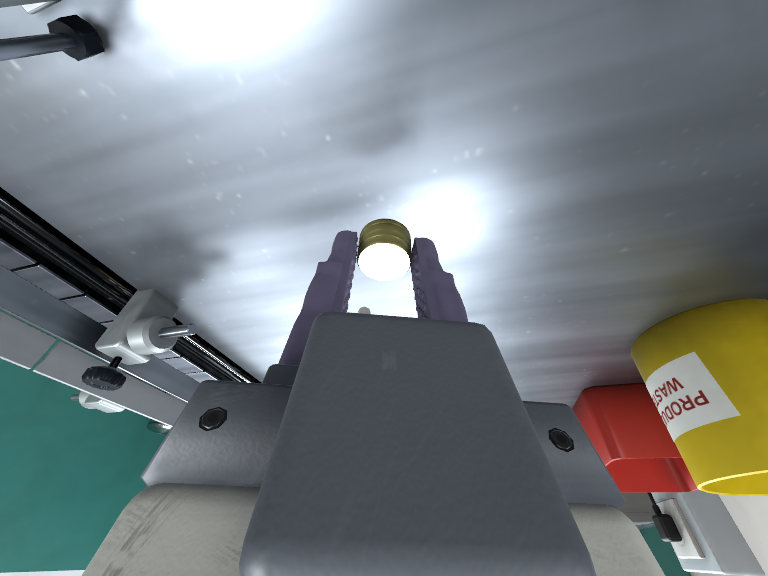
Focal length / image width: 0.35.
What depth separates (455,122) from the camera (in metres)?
0.17

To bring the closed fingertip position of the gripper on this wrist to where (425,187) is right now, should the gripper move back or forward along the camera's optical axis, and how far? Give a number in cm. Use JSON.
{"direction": "forward", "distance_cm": 2.8}

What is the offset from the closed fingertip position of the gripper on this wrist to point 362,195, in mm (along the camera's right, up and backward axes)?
(-15, 40, -34)

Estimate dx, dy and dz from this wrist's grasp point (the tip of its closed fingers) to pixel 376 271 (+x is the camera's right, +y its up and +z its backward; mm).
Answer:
(-4, -14, 7)

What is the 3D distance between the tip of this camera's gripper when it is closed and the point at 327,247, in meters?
0.08

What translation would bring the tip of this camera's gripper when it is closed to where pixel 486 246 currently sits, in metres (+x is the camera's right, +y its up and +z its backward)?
(0.080, 0.010, -0.064)

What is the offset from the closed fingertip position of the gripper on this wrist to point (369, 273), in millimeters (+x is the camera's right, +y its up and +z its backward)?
(-8, -15, 6)

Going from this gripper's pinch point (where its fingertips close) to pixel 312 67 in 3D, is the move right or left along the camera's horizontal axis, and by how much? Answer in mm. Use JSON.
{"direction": "left", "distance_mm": 36}

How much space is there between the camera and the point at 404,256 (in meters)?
0.15

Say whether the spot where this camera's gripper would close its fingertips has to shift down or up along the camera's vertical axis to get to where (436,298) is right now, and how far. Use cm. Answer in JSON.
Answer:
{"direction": "down", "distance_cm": 2.7}

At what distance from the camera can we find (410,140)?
0.17 meters

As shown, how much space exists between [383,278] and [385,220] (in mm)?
31

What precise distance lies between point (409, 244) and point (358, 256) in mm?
28

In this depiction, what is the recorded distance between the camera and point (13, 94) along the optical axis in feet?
0.53

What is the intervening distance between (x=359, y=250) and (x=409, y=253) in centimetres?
2.6

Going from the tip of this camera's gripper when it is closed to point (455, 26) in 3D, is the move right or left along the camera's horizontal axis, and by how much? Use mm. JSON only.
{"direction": "right", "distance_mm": 32}

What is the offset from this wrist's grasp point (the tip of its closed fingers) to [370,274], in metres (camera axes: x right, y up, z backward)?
(-0.008, -0.015, 0.005)

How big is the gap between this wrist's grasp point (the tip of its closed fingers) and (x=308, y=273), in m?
0.12

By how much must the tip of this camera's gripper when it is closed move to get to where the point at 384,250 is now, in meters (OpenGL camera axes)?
(0.000, -0.004, 0.018)

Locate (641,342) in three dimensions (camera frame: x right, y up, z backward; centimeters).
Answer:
(26.8, -5.7, -30.8)
